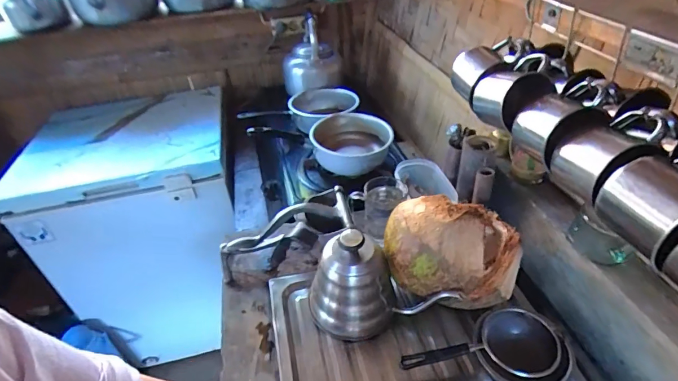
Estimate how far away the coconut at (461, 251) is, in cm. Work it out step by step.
Edges: (383, 251), (522, 251)
Actual size ≈ 21.1 cm
Size in the image = 522 − 383 = 139 px
Focal length ≈ 400 px
Depth = focal length × actual size ÷ size in the image = 400 × 21.1 ÷ 139 = 60.7 cm
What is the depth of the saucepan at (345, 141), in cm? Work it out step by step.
Edges: (306, 137), (394, 137)
Actual size ≈ 21.7 cm
Size in the image = 394 − 306 = 88 px
Depth = focal length × actual size ÷ size in the image = 400 × 21.7 ÷ 88 = 98.6 cm
